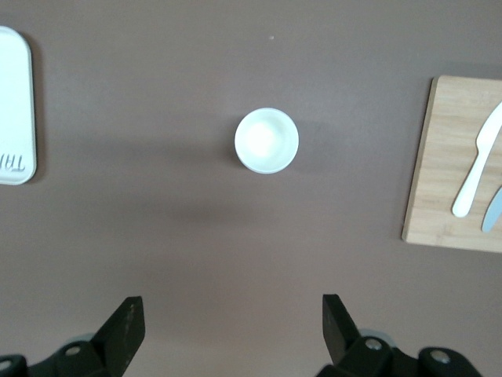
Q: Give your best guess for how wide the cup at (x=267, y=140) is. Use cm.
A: approximately 7.7 cm
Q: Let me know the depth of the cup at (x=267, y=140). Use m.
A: approximately 0.391 m
